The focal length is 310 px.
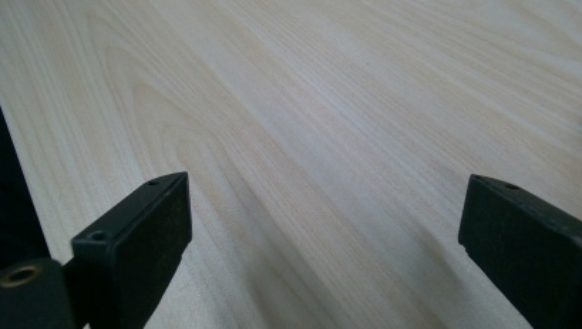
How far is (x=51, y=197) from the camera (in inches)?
5.79

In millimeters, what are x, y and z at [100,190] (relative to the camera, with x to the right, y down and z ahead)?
(-89, 12, 145)

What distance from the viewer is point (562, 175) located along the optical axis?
0.117 metres

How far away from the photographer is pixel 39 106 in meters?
0.176

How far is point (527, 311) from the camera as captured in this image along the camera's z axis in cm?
6.4

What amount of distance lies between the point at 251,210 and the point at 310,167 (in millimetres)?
31

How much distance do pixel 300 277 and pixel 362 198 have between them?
39 mm

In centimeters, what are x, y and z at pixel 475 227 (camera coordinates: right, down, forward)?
(4.8, 1.6, 8.0)

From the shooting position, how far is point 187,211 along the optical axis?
9.1 cm

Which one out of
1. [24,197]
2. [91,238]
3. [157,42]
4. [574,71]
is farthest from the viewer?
[24,197]

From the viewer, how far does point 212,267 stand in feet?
0.397

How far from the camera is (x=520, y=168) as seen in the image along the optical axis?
12.0 cm

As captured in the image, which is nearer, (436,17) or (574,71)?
(574,71)

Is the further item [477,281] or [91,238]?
[477,281]

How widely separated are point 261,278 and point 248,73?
10.3cm

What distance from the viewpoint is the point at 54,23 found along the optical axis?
0.687 ft

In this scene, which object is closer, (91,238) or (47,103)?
(91,238)

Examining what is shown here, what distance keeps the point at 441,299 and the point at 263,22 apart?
0.536 feet

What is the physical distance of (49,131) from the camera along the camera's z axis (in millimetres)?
166

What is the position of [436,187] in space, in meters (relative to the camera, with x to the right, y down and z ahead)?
(0.058, 0.009, 0.122)

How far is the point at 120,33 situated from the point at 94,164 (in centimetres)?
9.3

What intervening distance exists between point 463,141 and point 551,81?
52 millimetres

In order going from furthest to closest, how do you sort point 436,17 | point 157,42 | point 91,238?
point 157,42
point 436,17
point 91,238
